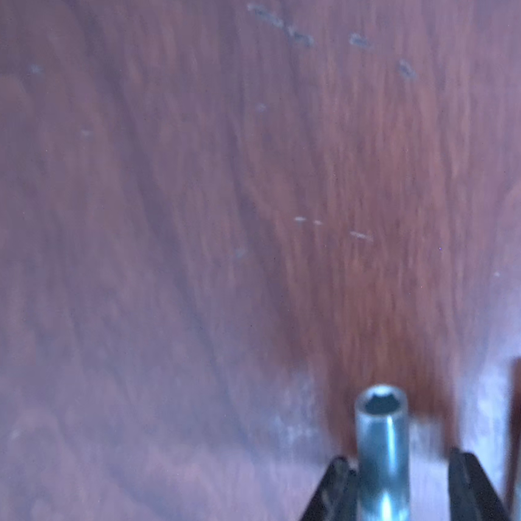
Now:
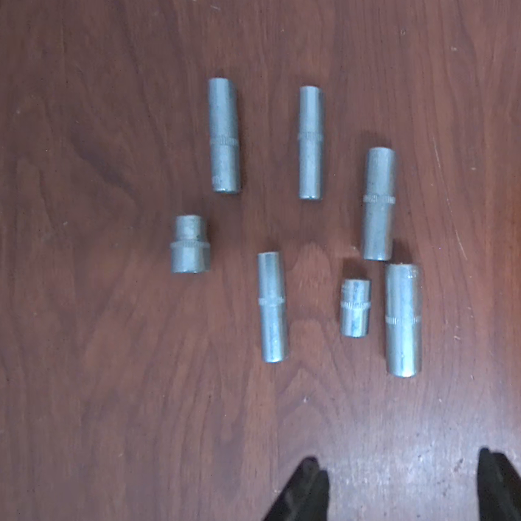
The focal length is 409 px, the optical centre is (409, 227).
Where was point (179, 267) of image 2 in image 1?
out of view
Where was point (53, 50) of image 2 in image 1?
[53, 346]
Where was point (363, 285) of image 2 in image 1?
out of view
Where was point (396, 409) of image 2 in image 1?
out of view
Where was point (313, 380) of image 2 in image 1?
out of view
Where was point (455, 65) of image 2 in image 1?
out of view
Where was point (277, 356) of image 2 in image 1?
out of view
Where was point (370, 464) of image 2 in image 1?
out of view
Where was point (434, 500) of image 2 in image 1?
out of view
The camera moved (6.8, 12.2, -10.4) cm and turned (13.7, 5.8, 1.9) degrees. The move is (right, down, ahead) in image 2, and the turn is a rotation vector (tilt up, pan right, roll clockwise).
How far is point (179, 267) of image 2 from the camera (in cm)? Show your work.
In image 1: out of view, so can't triangulate
Estimated depth ~ 17.5 cm
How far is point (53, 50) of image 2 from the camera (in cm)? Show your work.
In image 1: (53, 346)
Lens distortion: small, but non-square pixels can throw off triangulation
Estimated depth ~ 18.0 cm
